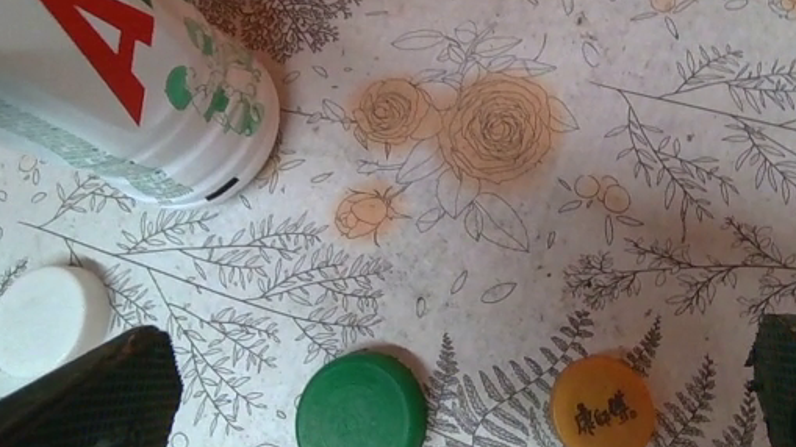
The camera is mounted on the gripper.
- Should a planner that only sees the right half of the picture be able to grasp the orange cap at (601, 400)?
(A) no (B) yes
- (B) yes
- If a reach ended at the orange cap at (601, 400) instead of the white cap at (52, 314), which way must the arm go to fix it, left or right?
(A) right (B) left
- (B) left
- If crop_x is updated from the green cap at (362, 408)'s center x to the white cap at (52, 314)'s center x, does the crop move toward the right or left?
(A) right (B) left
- (B) left
